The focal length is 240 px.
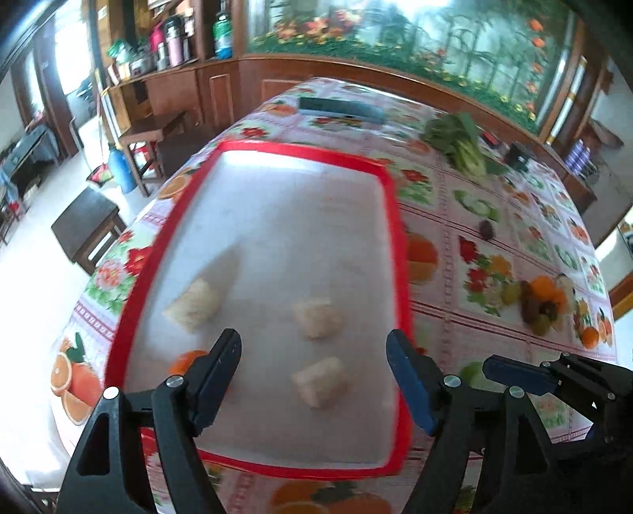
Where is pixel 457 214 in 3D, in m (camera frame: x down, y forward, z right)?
(-0.068, 0.268, 0.183)

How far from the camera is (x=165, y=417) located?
53 millimetres

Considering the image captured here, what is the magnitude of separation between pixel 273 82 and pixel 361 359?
1377mm

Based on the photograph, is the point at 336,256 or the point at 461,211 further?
the point at 461,211

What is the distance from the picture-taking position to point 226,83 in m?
1.000

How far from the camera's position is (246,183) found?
0.252 meters

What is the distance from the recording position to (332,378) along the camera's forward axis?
0.137 metres

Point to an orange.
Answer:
[184, 362]

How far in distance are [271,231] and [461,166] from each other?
32.5cm

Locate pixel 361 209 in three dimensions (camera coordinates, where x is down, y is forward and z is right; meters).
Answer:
(-0.061, 0.247, 0.049)

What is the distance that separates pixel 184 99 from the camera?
998 mm

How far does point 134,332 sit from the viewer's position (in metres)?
0.145

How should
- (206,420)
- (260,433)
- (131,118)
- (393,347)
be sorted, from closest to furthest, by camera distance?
(206,420), (393,347), (260,433), (131,118)

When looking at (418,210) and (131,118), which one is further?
(131,118)

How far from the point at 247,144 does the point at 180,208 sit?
0.114 meters

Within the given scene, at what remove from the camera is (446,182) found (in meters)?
0.304

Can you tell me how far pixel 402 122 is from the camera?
405mm

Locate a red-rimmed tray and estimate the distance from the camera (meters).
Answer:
[398, 253], 0.198 meters

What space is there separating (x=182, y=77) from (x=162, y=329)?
1.416 m
